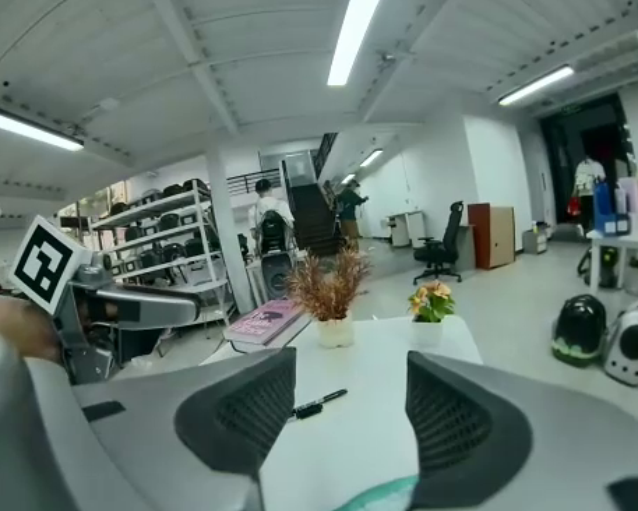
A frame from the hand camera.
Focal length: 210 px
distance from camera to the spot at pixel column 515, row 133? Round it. 8 ft
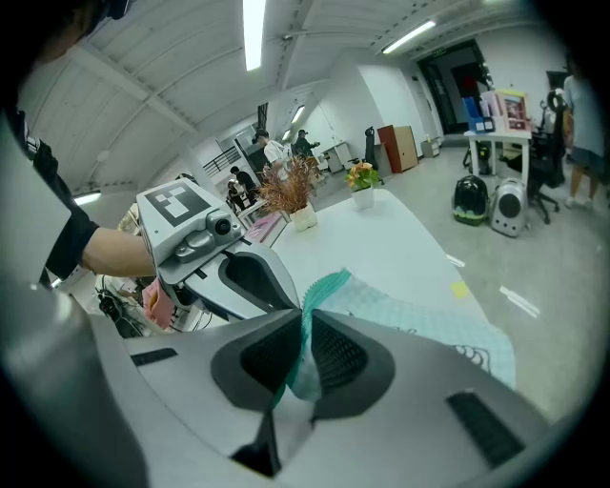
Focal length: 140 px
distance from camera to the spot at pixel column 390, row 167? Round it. 8 ft
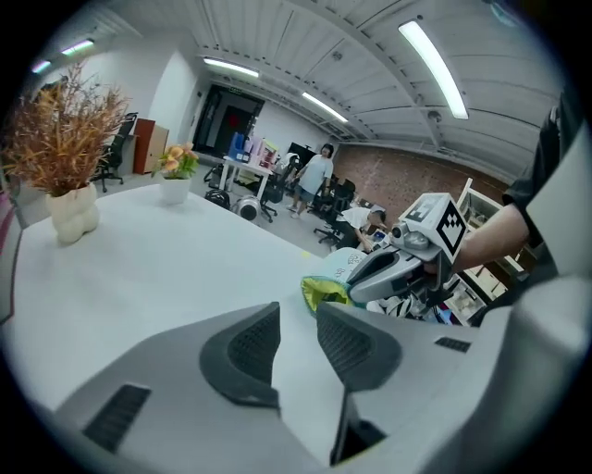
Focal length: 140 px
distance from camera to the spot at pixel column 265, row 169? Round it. 5 ft
